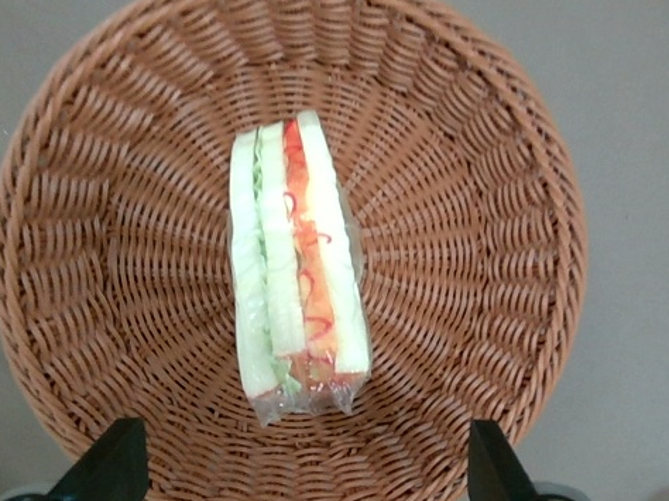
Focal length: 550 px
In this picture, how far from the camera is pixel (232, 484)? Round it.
About 29cm
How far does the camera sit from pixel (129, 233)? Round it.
About 31cm
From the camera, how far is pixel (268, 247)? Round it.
About 23cm
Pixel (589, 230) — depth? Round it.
About 33cm
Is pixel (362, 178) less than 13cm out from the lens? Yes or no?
No
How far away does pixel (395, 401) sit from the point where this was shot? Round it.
About 32cm
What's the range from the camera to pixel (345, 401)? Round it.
About 21cm
